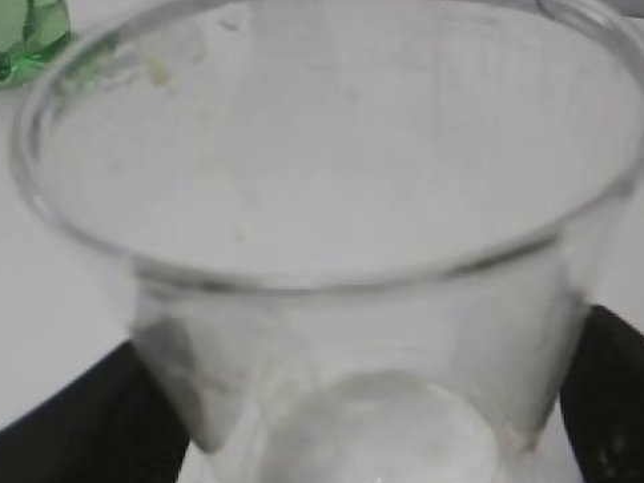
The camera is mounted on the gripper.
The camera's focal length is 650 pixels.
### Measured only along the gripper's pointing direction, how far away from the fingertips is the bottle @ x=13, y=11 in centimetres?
18.5 centimetres

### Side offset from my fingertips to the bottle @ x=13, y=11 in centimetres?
14.5 centimetres left

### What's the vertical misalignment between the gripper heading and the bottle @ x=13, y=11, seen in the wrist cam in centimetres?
4.4 centimetres up

